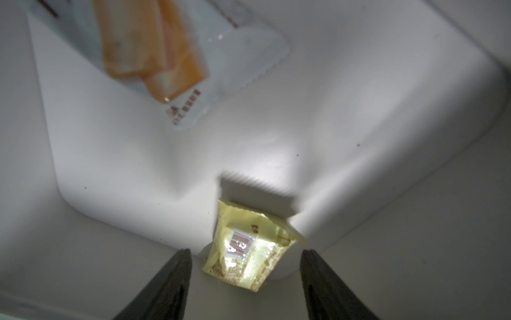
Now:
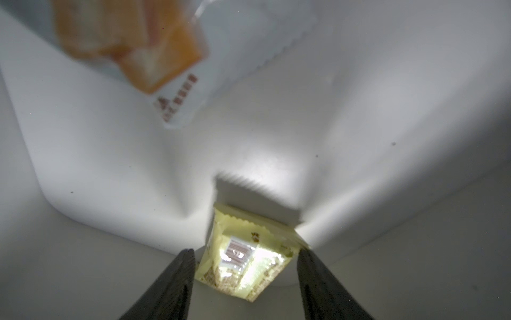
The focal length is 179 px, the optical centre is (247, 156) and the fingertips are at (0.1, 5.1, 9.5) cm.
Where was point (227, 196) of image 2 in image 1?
[229, 193]
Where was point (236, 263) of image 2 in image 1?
[240, 254]
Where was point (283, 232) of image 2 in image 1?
[279, 224]
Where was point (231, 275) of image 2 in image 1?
[236, 265]
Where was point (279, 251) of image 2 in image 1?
[276, 241]
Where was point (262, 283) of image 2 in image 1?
[263, 272]
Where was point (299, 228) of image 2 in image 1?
[293, 219]
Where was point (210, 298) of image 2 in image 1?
[215, 289]
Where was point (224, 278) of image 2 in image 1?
[229, 268]
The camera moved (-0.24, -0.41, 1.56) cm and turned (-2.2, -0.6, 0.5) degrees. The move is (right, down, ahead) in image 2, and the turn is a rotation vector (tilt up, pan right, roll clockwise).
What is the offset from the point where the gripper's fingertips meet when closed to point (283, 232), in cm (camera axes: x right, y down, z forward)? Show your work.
In image 1: (279, 224)
Lens distortion: small
Corrected for the turn = (279, 224) rotated by (2.2, 0.6, -0.5) degrees = (281, 216)
Shift in y = 216 − 232 = -16 px
Pixels from centre = 216 − 156 = 60 px
Depth = (focal length × move down − pixels from centre × move ahead) ÷ shift = (179 × (-0.41) − 60 × 1.56) ÷ (-16) = (-73.39 − 93.6) ÷ (-16) = -166.99 ÷ (-16) = 10.4 cm
Right of the camera ≈ 2.1 cm
Down from the camera ≈ 4.1 cm
Offset = (right, down, depth) − fingertips = (2.1, 4.1, 10.4) − (0.1, 5.1, 9.5) = (2.0, -1.0, 0.9) cm
Would closing now pinch that exact spot? maybe
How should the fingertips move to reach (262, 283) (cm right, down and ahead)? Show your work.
In image 1: (263, 272)
Lens distortion: small
Corrected for the turn = (263, 272) rotated by (2.2, 0.6, -0.5) degrees = (265, 262)
Shift in y = 262 − 283 = -21 px
Pixels from centre = 262 − 156 = 106 px
Depth = (focal length × move down − pixels from centre × move ahead) ÷ shift = (179 × (-0.41) − 106 × 1.56) ÷ (-21) = (-73.39 − 165.36) ÷ (-21) = -238.75 ÷ (-21) = 11.4 cm
Right of the camera ≈ 0.9 cm
Down from the camera ≈ 7.5 cm
Offset = (right, down, depth) − fingertips = (0.9, 7.5, 11.4) − (0.1, 5.1, 9.5) = (0.8, 2.4, 1.9) cm
Would closing now pinch that exact spot? no
